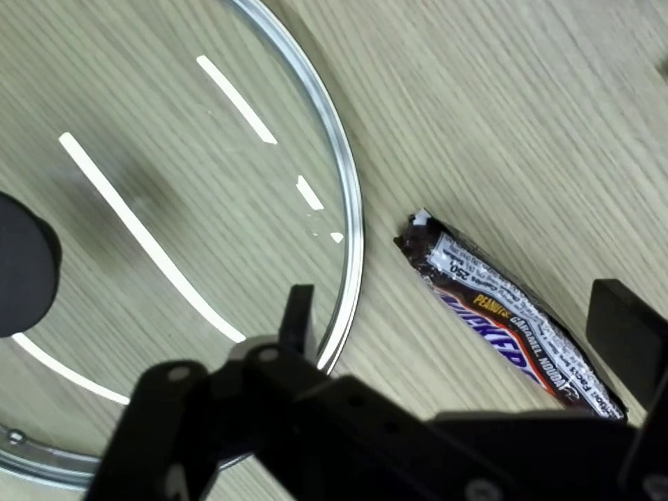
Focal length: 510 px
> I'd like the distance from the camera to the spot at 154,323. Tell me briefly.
The spot at 154,323 lies at roughly 263 mm from the camera.
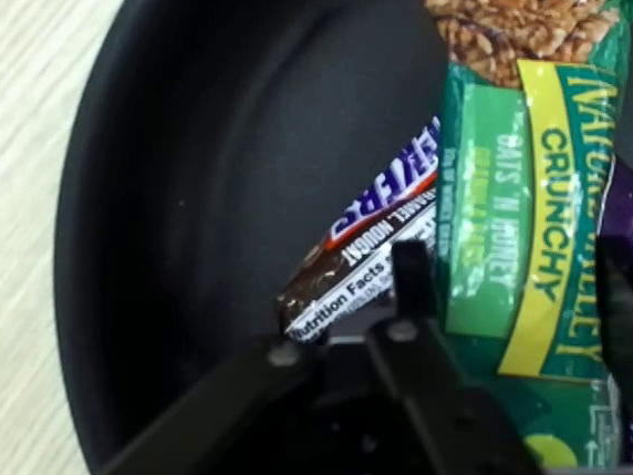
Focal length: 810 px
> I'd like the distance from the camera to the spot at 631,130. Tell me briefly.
The spot at 631,130 lies at roughly 255 mm from the camera.
